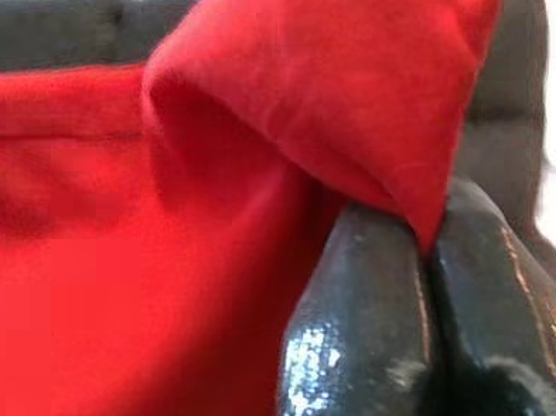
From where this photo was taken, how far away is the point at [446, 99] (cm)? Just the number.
6.7
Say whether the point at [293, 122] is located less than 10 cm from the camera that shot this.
yes
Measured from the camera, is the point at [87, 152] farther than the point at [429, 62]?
yes
